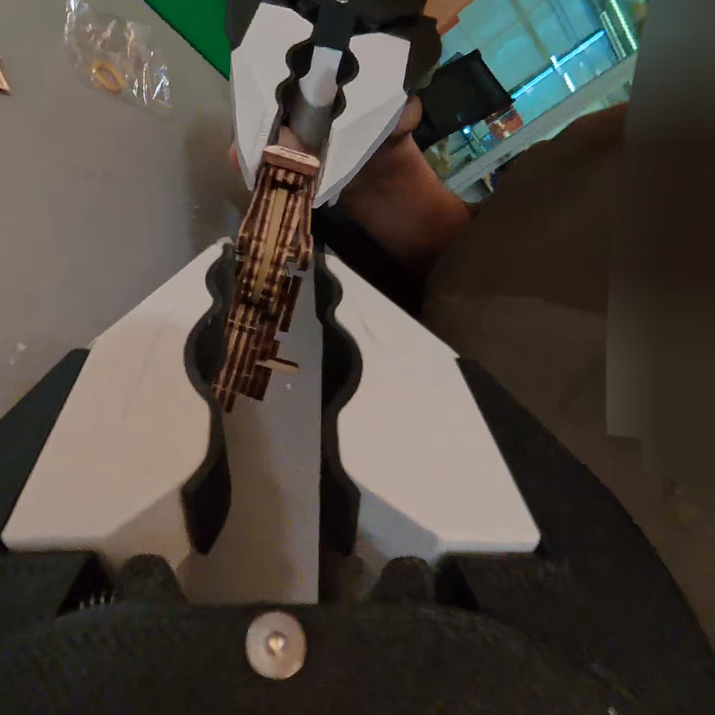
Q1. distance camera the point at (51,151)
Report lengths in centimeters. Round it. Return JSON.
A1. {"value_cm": 19}

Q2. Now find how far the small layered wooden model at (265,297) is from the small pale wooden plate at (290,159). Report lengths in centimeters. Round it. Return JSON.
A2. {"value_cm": 4}

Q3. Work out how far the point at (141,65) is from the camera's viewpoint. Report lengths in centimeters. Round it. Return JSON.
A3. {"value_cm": 27}

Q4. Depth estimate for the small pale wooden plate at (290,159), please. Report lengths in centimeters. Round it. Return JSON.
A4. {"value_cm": 14}

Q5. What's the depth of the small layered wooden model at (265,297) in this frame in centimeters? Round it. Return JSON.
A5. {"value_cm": 14}

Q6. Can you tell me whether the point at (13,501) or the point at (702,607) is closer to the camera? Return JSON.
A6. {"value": "point at (13,501)"}

